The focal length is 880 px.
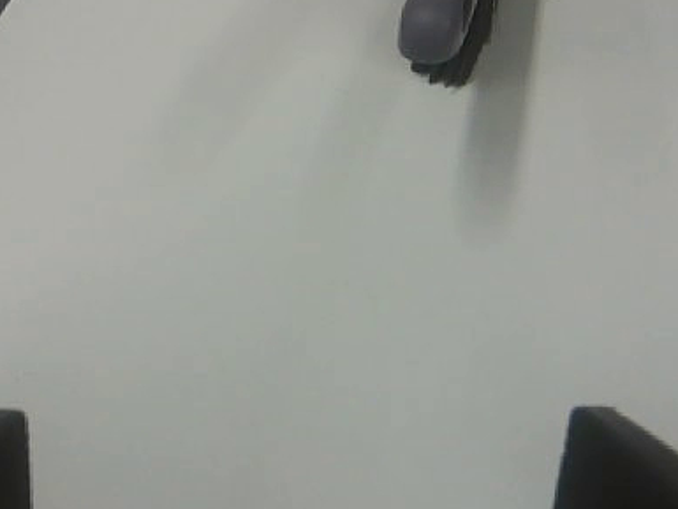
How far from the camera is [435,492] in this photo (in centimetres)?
37.3

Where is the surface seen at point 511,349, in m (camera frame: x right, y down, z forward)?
(0.080, 0.044, 0.417)

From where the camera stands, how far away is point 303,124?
1.678 feet

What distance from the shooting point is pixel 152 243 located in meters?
0.452

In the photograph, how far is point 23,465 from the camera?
116 mm

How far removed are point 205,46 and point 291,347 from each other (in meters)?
0.234

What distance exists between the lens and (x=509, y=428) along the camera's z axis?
1.285ft

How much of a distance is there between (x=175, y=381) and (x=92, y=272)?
7.9cm

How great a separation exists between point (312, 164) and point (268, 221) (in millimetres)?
48

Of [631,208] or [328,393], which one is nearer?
[328,393]

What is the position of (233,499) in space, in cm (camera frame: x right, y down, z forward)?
(-4.4, 10.2, 36.9)

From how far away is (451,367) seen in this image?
1.347 ft

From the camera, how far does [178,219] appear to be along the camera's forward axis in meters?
0.463

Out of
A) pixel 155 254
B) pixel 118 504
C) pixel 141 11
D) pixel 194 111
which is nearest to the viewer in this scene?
pixel 118 504

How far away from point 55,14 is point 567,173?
1.123ft

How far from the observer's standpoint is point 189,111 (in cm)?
51.6

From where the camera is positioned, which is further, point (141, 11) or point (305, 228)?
point (141, 11)

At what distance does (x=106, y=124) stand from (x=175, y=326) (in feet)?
0.500

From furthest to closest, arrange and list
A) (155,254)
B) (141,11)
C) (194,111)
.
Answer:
(141,11) > (194,111) > (155,254)

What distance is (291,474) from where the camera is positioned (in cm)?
37.6

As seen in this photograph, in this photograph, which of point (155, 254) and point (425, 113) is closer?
point (155, 254)

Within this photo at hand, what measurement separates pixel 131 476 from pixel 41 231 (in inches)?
5.93

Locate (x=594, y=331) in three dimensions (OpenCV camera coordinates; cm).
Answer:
(12.0, 3.6, 42.4)
